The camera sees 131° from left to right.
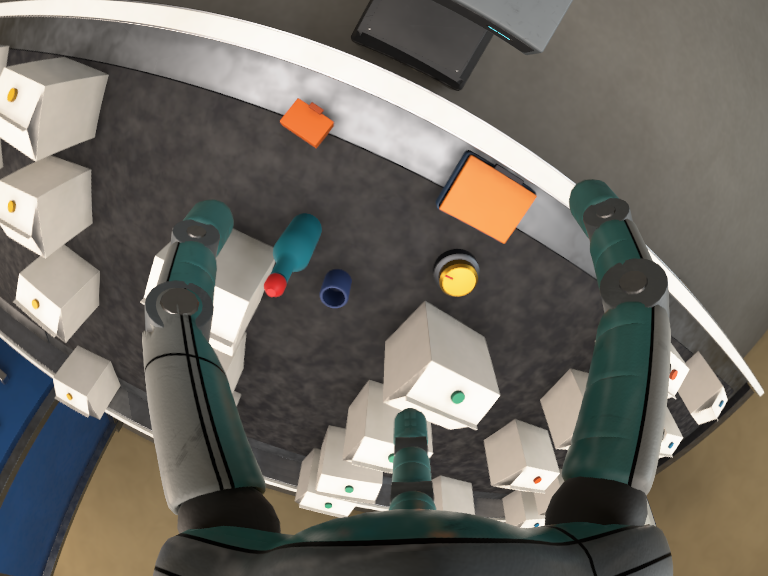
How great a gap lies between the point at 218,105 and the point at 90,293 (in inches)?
30.68

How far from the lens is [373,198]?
703mm

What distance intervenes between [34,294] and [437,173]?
1.20 m

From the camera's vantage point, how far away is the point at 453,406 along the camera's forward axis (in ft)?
2.37

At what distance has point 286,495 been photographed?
3.79m

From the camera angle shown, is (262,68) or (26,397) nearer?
(262,68)

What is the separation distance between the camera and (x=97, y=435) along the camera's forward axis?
1.89 metres

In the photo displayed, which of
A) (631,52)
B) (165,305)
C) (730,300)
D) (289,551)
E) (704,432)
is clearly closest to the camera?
(289,551)

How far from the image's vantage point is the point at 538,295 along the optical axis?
2.725 ft

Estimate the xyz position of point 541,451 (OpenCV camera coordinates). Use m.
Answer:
(0.601, 0.624, 1.081)

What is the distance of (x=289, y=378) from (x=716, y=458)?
4631 mm

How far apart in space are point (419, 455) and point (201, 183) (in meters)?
0.77

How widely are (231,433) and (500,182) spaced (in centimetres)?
67.4

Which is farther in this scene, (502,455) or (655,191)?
(655,191)

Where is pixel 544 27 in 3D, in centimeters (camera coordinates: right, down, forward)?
(26.6, -43.1, 39.3)

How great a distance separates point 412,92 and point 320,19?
110.9 centimetres

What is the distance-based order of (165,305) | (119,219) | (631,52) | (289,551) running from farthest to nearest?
(631,52) > (119,219) > (165,305) > (289,551)

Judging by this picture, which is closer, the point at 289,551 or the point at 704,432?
the point at 289,551

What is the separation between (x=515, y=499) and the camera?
5.110ft

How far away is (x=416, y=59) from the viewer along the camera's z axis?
3.361ft

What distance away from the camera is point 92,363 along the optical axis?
3.402ft

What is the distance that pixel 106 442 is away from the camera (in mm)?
1951

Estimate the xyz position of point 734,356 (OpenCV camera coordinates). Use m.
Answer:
(1.429, 0.279, 0.811)
